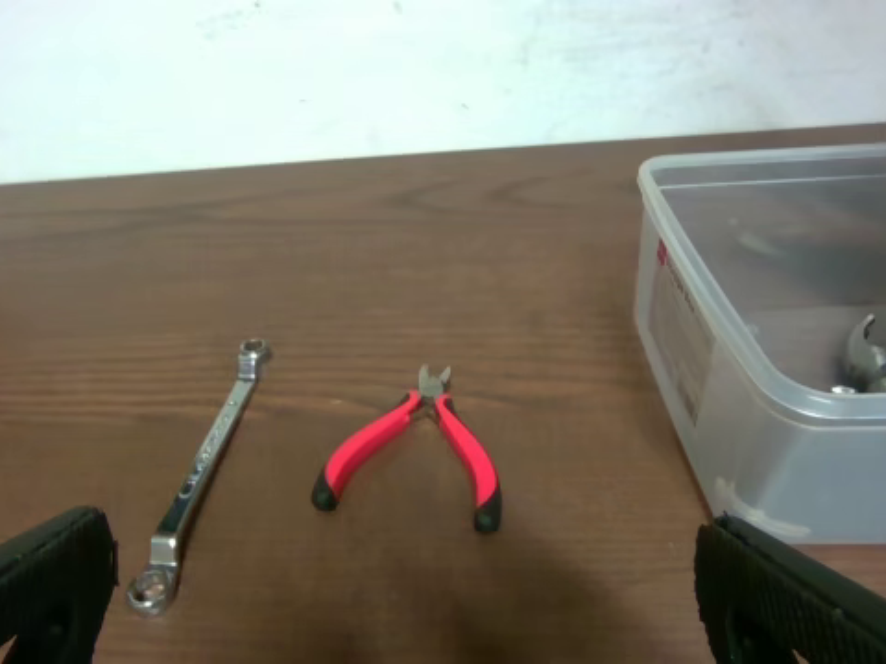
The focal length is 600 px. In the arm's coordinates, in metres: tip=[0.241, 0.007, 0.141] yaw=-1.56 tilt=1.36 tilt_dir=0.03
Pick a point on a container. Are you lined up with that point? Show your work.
Container: pixel (785, 231)
Where the gripper would land if lowered straight down: below the picture
Gap right in the picture: about 0.205 m
Gap up in the picture: about 0.244 m
Picture right, in the arm's axes = (cos(yaw), sin(yaw)) = (cos(-1.56), sin(-1.56)) = (0.011, -1.000)
Picture up, in the arm's axes = (-sin(yaw), cos(yaw)) = (1.000, 0.011)
Move = gap right * picture right + gap up * picture up = 0.205 * (0.011, -1.000) + 0.244 * (1.000, 0.011) = (0.246, -0.202) m
New position = tip + move = (0.241, 0.007) + (0.246, -0.202) = (0.487, -0.195) m
Distance to move = sqrt(0.246^2 + (-0.202)^2) = 0.318 m
Lined up (within 0.02 m)? 0.318 >= 0.02, so no
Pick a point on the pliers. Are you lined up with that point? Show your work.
Pliers: pixel (429, 399)
Where the gripper would land if lowered straight down: below the picture
Gap right in the picture: about 0.001 m
Gap up in the picture: about 0.180 m
Picture right, in the arm's axes = (cos(yaw), sin(yaw)) = (cos(-1.56), sin(-1.56)) = (0.011, -1.000)
Picture up, in the arm's axes = (-sin(yaw), cos(yaw)) = (1.000, 0.011)
Move = gap right * picture right + gap up * picture up = 0.001 * (0.011, -1.000) + 0.180 * (1.000, 0.011) = (0.180, 0.001) m
New position = tip + move = (0.241, 0.007) + (0.180, 0.001) = (0.421, 0.008) m
Distance to move = sqrt(0.180^2 + 0.001^2) = 0.180 m
Lined up (within 0.02 m)? 0.180 >= 0.02, so no
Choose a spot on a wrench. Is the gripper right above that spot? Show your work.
Wrench: pixel (154, 587)
Where the gripper would land if lowered straight down: below the picture
Gap right in the picture: about -0.120 m
Gap up in the picture: about 0.079 m
Picture right, in the arm's axes = (cos(yaw), sin(yaw)) = (cos(-1.56), sin(-1.56)) = (0.011, -1.000)
Picture up, in the arm's axes = (-sin(yaw), cos(yaw)) = (1.000, 0.011)
Move = gap right * picture right + gap up * picture up = -0.120 * (0.011, -1.000) + 0.079 * (1.000, 0.011) = (0.078, 0.121) m
New position = tip + move = (0.241, 0.007) + (0.078, 0.121) = (0.319, 0.128) m
Distance to move = sqrt(0.078^2 + 0.121^2) = 0.144 m
Lined up (within 0.02 m)? 0.144 >= 0.02, so no
